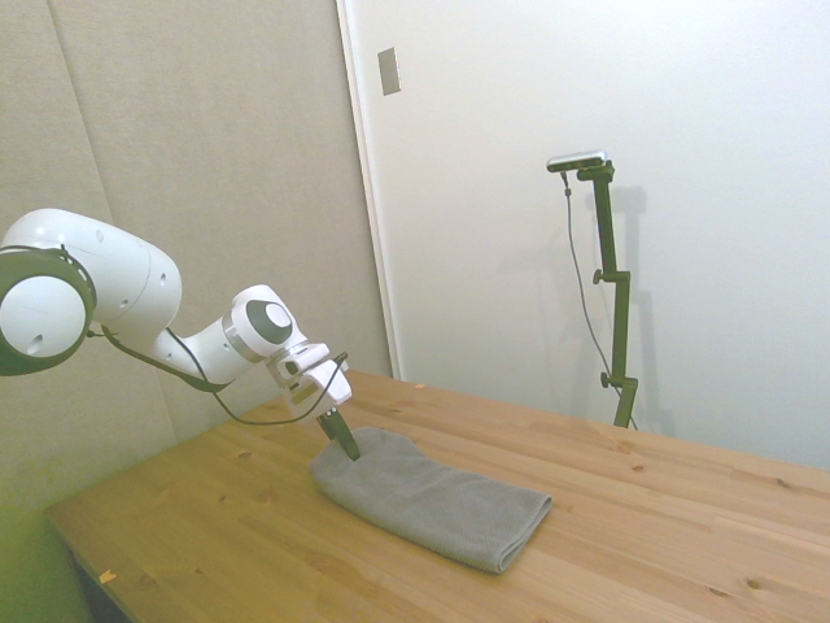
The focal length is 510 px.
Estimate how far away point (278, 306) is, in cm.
85.0
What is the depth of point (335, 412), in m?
0.892
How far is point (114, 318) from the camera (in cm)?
58.5
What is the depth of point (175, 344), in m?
0.762
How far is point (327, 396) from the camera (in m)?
0.842
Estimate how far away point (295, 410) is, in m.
0.968
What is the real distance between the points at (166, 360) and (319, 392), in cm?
24.0
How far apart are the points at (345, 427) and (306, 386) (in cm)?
10.0
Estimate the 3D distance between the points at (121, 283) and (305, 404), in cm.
42.9
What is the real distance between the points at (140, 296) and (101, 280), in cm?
4.8
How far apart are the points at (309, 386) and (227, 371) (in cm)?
13.9
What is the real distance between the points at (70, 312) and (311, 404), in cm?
49.4
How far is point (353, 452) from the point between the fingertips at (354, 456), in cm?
1.8
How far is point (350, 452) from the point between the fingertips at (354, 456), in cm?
2.1
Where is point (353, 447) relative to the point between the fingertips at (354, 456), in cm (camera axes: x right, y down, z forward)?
-0.1, -1.9, -1.2
